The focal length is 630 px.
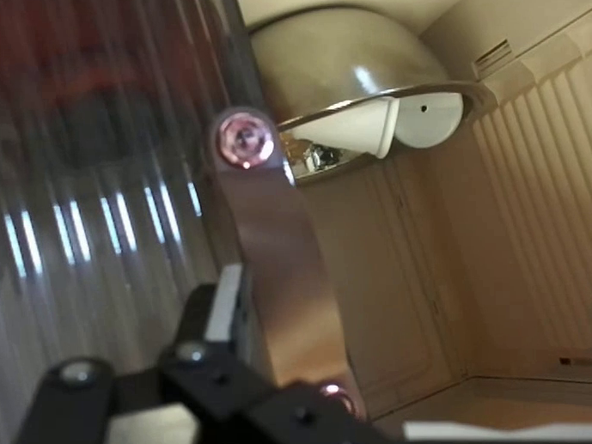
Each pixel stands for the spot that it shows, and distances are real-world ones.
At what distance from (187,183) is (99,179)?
0.02 m

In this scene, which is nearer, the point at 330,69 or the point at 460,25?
the point at 330,69

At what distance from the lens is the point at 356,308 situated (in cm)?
49.6

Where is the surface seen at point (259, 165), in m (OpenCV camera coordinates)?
(-0.010, -0.016, 0.177)

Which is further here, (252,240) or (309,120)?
(309,120)

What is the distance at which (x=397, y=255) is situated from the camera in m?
0.51

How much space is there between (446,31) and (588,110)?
5.01 inches

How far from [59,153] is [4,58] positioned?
28 millimetres

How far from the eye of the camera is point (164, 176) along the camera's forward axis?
0.17 meters

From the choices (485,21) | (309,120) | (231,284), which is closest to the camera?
(231,284)

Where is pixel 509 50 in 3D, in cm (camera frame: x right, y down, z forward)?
(13.7, -11.0, 40.0)

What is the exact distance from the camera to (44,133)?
0.540 ft

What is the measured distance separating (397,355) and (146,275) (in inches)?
14.48

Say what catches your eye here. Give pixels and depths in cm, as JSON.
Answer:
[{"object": "metal bowl", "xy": [345, 61], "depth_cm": 34.3}]

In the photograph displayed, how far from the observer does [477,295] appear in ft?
1.61

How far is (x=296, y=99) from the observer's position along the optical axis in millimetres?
339

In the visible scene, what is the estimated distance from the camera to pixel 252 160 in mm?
176

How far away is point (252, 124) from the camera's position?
0.18 metres
